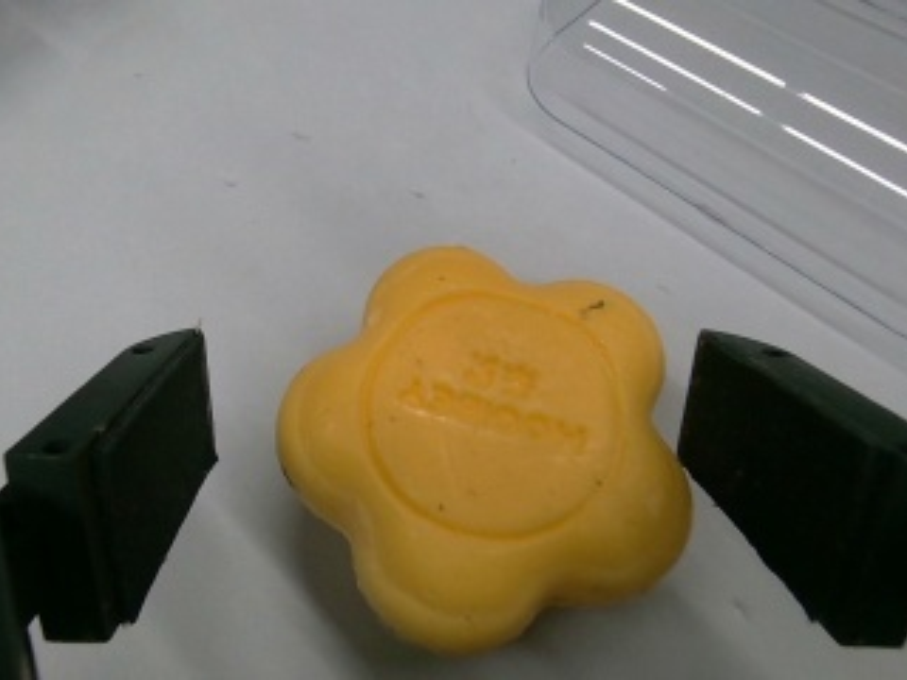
the soap bar depth value = 8.7 cm.
the soap bar breadth = 5.9 cm.
